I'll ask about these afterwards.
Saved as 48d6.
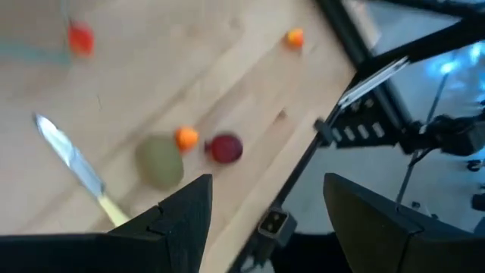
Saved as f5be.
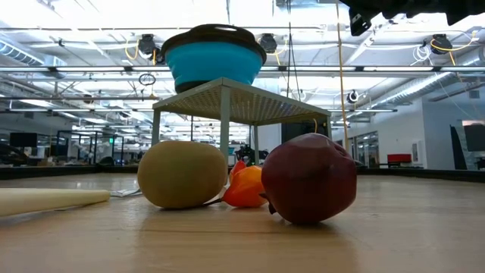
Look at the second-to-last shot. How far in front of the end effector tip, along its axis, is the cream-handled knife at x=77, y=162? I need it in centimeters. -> 14.7
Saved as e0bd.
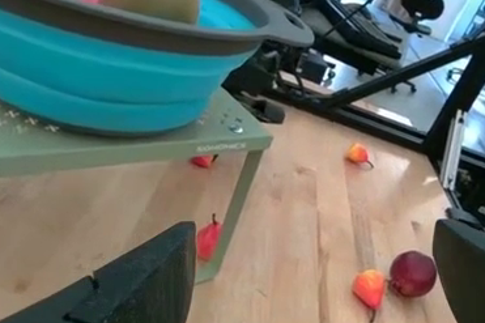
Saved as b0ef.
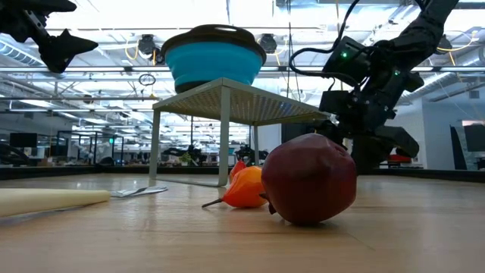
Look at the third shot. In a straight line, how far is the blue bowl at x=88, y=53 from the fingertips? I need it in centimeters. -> 13.1
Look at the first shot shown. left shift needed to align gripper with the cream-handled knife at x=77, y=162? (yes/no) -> Yes
